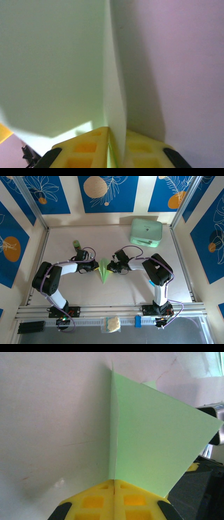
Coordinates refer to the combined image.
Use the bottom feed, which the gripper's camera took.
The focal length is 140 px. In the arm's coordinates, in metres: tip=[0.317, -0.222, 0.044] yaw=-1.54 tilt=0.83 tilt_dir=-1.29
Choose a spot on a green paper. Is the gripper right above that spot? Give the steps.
Green paper: pixel (154, 443)
Spot straight below the gripper: (90, 473)
Error right in the image ≈ 0.041 m
Error up in the image ≈ 0.023 m
Image right, in the arm's axes = (cos(yaw), sin(yaw)) = (cos(-1.54), sin(-1.54)) = (0.031, -1.000)
Image up, in the arm's axes = (-sin(yaw), cos(yaw)) = (1.000, 0.031)
Move = error right · image right + error up · image up = 0.041 · (0.031, -1.000) + 0.023 · (1.000, 0.031) = (0.024, -0.040) m
Goal = tip + move = (0.317, -0.222) + (0.024, -0.040) = (0.341, -0.262) m
Distance to move = √(0.024² + (-0.040)²) = 0.047 m
Lined up (within 0.02 m)? 0.047 ≥ 0.02, so no
